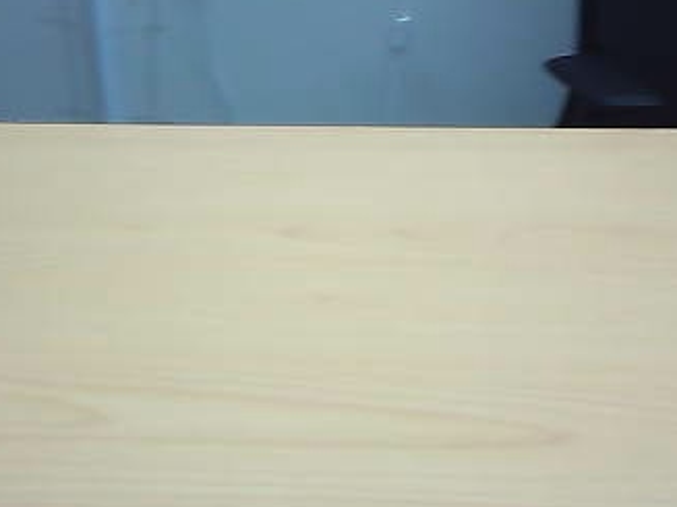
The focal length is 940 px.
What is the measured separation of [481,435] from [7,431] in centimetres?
19.5

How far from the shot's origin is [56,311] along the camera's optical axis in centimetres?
47.9

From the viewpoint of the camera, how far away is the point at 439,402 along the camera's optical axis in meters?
0.406

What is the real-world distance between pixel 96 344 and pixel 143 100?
1.581 metres

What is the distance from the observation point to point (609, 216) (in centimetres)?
56.8

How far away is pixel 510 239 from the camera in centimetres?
54.4

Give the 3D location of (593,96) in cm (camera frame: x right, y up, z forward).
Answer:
(32.2, 19.9, 119.2)

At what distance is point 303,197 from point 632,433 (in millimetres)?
279

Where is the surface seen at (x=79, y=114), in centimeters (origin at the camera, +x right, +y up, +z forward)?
(-55.1, 29.6, 198.5)

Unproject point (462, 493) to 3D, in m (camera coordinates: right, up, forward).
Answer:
(0.046, -0.089, 0.356)

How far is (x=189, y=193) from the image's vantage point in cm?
61.1

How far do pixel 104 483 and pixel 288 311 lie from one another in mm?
143

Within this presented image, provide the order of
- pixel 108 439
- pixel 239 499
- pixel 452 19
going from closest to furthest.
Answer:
pixel 239 499, pixel 108 439, pixel 452 19

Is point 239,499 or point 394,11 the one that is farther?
point 394,11

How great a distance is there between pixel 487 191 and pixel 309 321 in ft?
0.635

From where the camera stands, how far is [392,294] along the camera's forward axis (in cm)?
49.0

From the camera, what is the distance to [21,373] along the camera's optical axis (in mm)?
430

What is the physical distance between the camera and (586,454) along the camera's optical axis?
1.229 feet

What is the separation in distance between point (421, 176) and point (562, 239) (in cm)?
12.1

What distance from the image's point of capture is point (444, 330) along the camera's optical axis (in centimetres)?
45.8

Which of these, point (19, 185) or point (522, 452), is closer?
point (522, 452)

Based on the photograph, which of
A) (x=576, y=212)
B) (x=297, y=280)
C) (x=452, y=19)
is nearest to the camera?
(x=297, y=280)

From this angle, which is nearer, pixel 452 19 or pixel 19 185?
pixel 19 185
